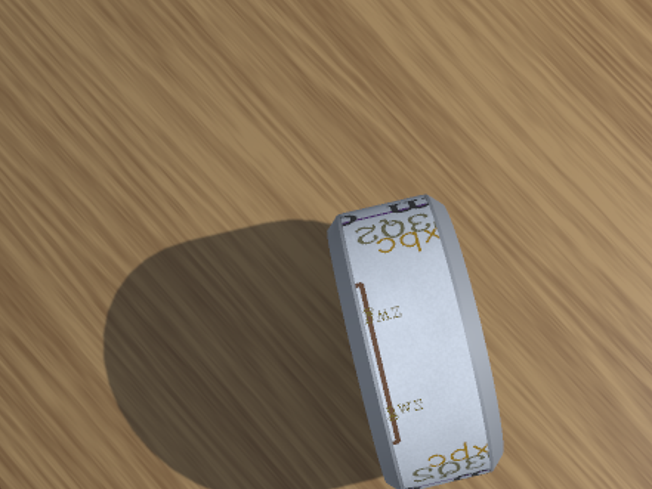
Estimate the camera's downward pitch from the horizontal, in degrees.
About 78°.
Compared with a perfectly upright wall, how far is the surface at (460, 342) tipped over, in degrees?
About 79°.
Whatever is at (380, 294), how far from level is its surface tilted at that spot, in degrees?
About 14°.
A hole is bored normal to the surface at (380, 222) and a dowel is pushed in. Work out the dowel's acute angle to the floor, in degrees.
About 40°.
